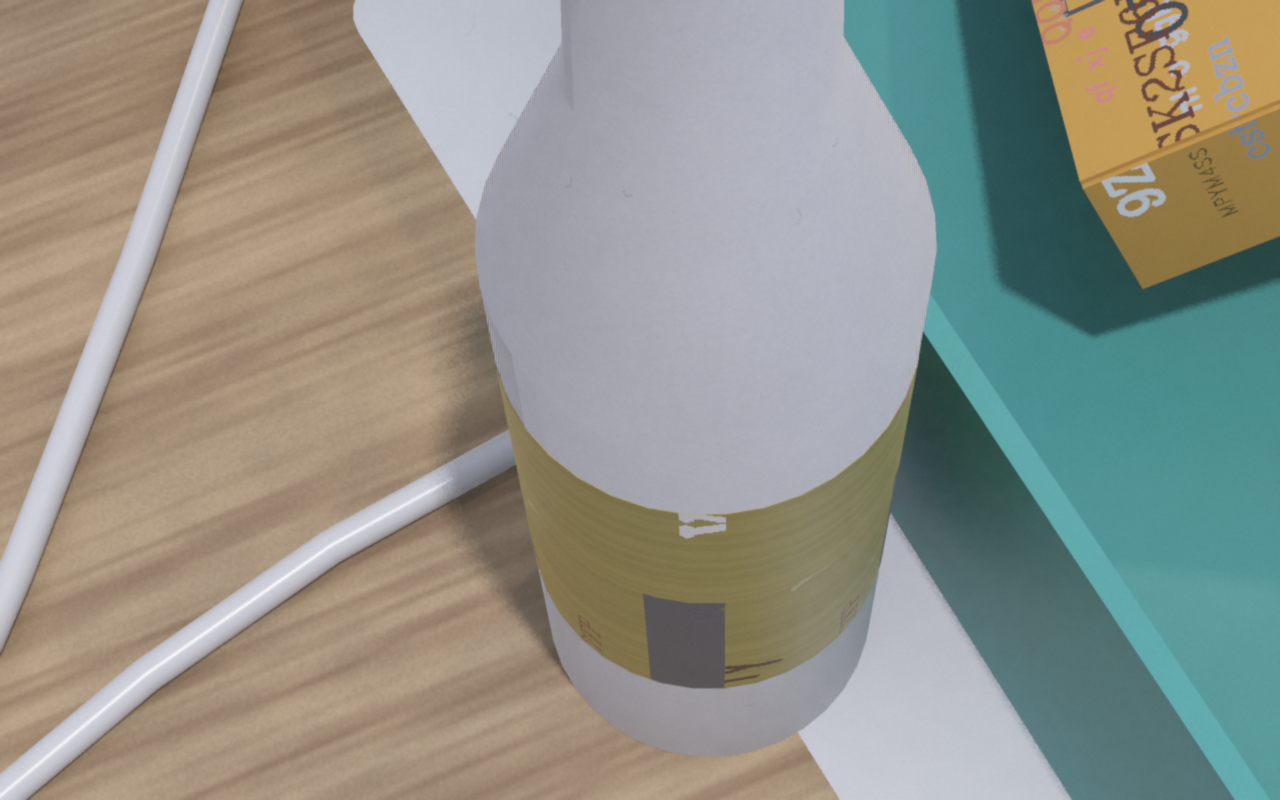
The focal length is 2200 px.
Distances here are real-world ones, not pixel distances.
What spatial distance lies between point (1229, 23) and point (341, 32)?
0.190 meters

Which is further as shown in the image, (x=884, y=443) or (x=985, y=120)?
(x=985, y=120)

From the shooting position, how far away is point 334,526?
41.3 cm

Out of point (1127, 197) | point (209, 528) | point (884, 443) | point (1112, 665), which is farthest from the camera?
point (209, 528)

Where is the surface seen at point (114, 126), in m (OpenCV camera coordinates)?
(-0.110, -0.057, 0.460)

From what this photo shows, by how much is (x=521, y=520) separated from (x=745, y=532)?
0.124 meters

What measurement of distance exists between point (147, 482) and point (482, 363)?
0.069 metres

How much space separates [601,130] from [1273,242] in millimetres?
232

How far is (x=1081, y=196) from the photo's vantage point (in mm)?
441

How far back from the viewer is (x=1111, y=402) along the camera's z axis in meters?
0.421

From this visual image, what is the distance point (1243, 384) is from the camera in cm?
42.2

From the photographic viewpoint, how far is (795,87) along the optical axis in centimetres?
23.3

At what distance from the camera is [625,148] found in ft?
0.793

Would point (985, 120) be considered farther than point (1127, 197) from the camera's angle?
Yes

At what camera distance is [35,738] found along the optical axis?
40.3 cm

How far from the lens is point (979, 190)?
442 mm

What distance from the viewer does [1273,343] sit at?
1.396 ft

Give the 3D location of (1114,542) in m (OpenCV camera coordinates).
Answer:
(0.088, 0.027, 0.409)

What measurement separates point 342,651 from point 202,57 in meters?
0.133

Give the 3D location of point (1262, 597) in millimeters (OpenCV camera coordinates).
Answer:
(114, 36, 403)

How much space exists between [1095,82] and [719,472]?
13.7 centimetres

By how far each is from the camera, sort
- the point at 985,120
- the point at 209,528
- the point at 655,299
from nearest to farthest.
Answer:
the point at 655,299 < the point at 209,528 < the point at 985,120
